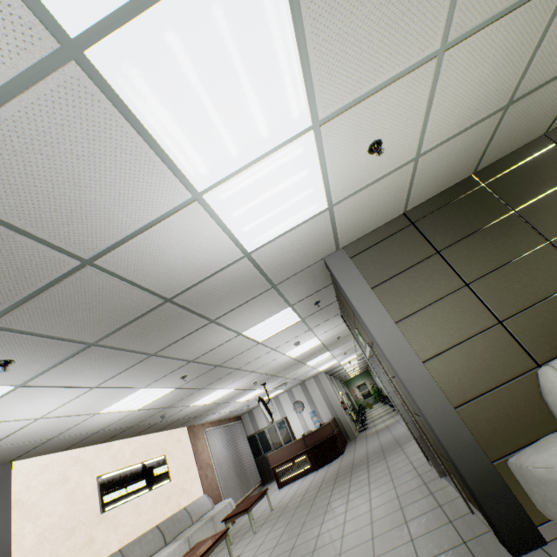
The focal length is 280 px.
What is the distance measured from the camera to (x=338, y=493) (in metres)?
6.36

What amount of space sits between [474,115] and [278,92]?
216 cm

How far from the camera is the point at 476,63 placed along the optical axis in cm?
217

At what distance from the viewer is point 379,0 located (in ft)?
5.00

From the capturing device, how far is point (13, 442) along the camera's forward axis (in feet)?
14.6

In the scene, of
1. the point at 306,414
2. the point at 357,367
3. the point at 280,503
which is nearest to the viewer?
the point at 280,503

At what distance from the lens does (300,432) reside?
45.6 ft

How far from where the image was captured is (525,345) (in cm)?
285

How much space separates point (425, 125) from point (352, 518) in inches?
230

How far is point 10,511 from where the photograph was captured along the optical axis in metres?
4.84

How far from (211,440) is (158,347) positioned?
30.2 feet

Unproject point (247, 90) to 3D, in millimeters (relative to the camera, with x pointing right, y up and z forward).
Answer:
(-179, 1087, 1614)

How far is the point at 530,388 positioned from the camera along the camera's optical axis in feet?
8.90

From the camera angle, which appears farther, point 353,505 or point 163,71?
point 353,505

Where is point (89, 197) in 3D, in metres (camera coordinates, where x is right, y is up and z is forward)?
(-1.17, 0.51, 1.73)

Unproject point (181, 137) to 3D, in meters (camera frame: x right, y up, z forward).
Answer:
(-0.58, 0.84, 1.67)

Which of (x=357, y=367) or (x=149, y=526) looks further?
(x=357, y=367)

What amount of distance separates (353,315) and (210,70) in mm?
3580

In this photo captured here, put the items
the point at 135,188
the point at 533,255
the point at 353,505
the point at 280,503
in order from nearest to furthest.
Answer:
the point at 135,188 < the point at 533,255 < the point at 353,505 < the point at 280,503

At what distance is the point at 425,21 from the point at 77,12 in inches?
74.6

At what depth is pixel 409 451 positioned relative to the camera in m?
6.77

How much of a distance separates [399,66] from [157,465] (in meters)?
10.3

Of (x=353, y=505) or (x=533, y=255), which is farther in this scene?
(x=353, y=505)
